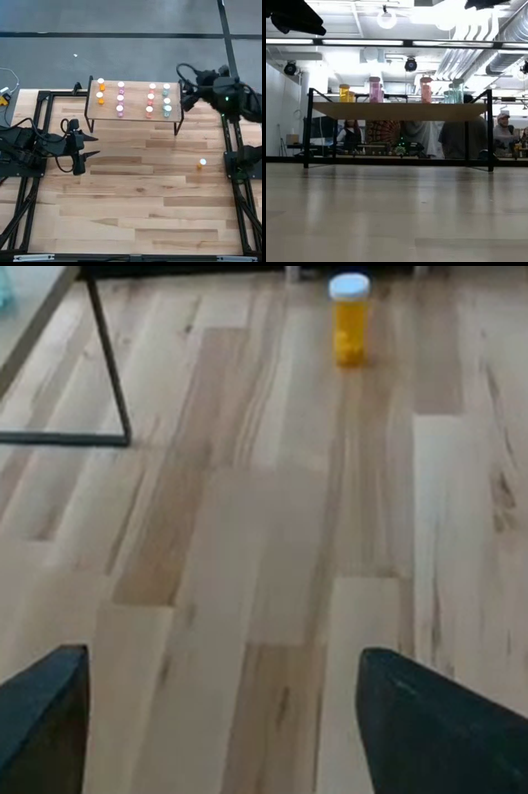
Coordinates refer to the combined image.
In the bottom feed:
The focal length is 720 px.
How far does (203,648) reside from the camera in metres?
0.387

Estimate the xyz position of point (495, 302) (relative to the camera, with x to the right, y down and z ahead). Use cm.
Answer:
(17.5, -17.4, 58.7)

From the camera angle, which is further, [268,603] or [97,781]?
[268,603]

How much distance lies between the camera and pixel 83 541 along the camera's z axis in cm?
44.8

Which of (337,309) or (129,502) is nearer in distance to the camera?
(129,502)

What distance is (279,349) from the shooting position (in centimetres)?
57.2

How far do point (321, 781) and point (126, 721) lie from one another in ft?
0.334

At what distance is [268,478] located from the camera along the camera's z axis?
474mm

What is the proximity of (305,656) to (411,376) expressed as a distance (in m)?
0.246

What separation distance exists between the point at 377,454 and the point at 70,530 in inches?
8.05

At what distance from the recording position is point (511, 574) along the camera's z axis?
409 millimetres

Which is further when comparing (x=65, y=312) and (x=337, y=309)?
(x=65, y=312)

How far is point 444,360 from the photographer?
544mm

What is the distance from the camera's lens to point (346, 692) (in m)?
0.365

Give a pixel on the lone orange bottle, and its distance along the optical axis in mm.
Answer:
[346, 315], 525 mm

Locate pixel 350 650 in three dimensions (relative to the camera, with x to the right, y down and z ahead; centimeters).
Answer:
(4.4, 6.3, 38.1)

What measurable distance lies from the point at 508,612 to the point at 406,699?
1.049 feet

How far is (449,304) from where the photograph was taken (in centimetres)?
59.1
